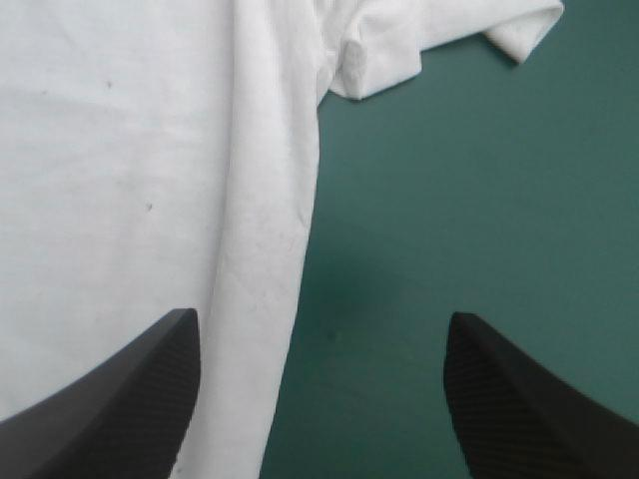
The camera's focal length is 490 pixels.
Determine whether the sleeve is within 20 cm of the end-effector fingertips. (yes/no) yes
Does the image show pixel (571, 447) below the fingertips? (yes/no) Yes.
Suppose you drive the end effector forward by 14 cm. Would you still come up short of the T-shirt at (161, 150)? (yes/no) no
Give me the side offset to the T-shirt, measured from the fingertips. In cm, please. From here, 6.8 cm left.
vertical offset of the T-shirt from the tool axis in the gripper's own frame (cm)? Nudge it 2.5 cm up.
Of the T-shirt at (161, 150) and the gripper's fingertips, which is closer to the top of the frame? The T-shirt at (161, 150) is closer to the top edge than the gripper's fingertips.
